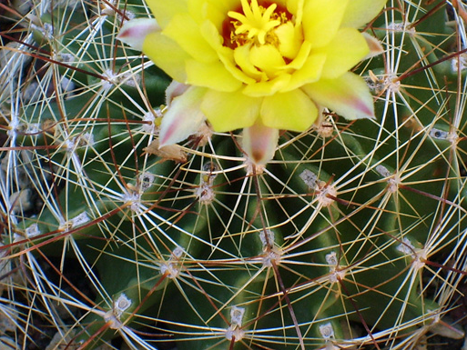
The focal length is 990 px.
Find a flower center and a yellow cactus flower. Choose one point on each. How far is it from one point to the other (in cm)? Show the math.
Flower center: at (254, 24), depth ≈ 18.2 cm
Yellow cactus flower: at (257, 22), depth ≈ 18.1 cm
Difference in the image plane ≈ 0.1 cm
Depth difference = 18.2 - 18.1 = 0.1 cm
Distance = √(difference in the image plane² + depth difference²) = √(0.1² + 0.1²) = 0.1 cm
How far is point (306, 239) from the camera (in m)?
0.21
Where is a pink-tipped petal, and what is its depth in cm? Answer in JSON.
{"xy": [343, 95], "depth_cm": 17.6}
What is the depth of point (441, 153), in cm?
22.7
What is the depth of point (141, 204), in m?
0.21
